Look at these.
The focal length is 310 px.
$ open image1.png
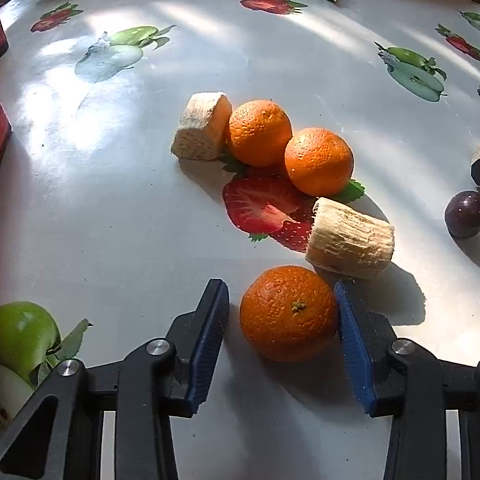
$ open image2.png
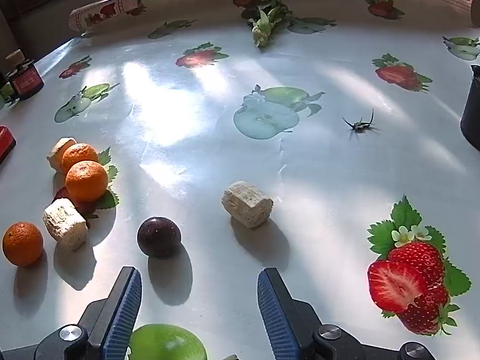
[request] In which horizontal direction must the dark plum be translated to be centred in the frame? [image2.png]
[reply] Right
